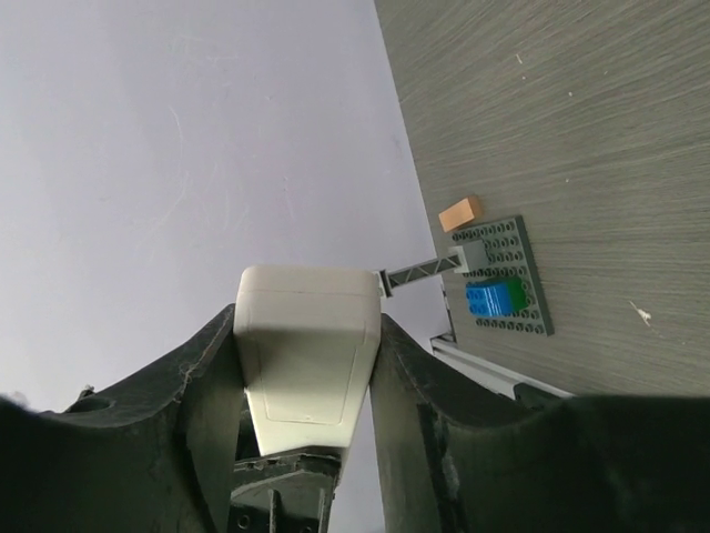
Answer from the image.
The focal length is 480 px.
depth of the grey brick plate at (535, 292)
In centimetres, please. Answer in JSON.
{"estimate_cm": 50.5}
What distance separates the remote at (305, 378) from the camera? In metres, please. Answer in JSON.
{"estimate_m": 0.128}
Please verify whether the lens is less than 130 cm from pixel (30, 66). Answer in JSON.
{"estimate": true}
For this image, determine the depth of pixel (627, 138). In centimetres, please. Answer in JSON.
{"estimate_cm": 37.0}
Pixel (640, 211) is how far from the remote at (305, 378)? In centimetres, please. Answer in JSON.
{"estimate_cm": 34.5}
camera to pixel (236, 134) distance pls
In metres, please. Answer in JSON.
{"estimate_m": 0.670}
